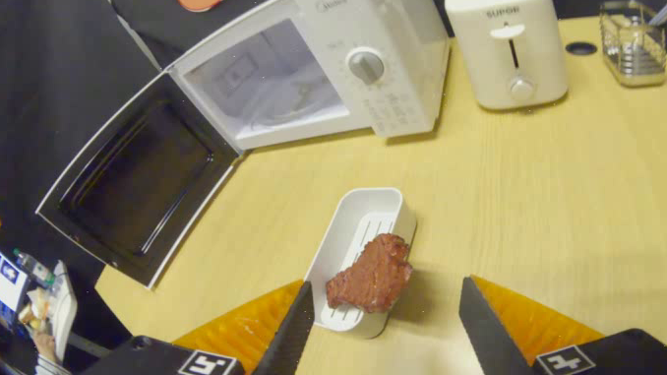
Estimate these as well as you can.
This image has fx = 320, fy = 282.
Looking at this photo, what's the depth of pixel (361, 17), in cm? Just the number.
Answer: 26.0
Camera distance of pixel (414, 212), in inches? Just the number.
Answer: 12.3
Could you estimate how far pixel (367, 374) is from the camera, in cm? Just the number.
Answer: 21.7
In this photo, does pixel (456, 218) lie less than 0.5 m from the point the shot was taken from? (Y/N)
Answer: Y
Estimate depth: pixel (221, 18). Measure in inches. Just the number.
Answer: 31.0
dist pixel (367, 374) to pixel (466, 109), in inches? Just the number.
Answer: 14.6
